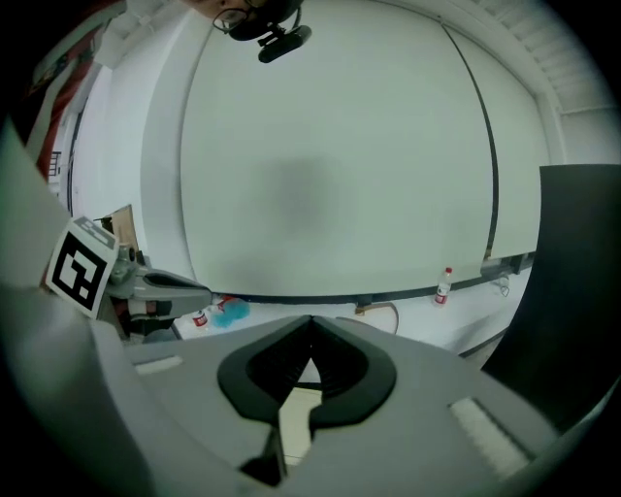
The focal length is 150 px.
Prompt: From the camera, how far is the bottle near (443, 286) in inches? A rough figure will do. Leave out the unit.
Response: 23

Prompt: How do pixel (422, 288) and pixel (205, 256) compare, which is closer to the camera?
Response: pixel (205, 256)

